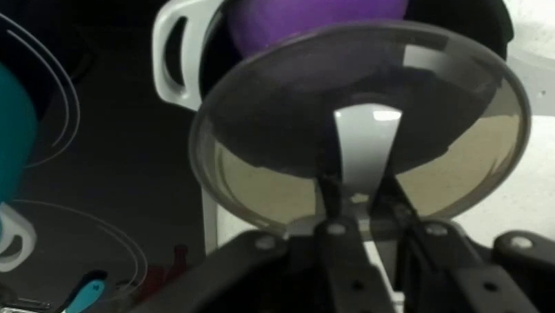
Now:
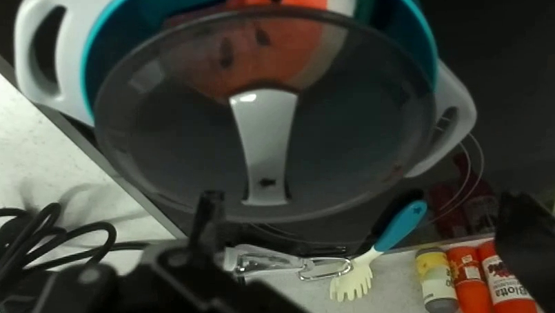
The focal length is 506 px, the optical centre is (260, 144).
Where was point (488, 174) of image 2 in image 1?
[155, 270]
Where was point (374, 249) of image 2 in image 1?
[65, 311]
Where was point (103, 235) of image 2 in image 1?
out of view
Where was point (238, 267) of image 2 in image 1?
out of view
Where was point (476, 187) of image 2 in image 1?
[148, 278]
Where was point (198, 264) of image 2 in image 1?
on the gripper
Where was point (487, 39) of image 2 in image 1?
[130, 179]
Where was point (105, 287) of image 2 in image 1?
on the gripper
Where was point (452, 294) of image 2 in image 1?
out of view
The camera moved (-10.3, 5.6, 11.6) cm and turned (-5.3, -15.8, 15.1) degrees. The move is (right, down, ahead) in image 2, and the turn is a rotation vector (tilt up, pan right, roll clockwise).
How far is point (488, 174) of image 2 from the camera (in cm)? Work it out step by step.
Same point in image 1: (155, 270)
Lens distortion: small
With the camera's turn undone = (155, 270) rotated by (5.3, 15.8, -15.1) degrees = (324, 225)
Parallax in x = 324 − 488 = -164 px
Pixels from centre = 324 − 260 = 64 px
Depth = (focal length × move right − pixels from centre × move ahead) / parallax = (506 × (-10.3) − 64 × 11.6) / (-164) = (-5211.8 − 742.4) / (-164) = -5954.2 / (-164) = 36.3 cm
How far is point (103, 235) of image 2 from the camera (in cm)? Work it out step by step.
Same point in image 1: out of view, so can't triangulate
Estimated depth ≈ 42.4 cm
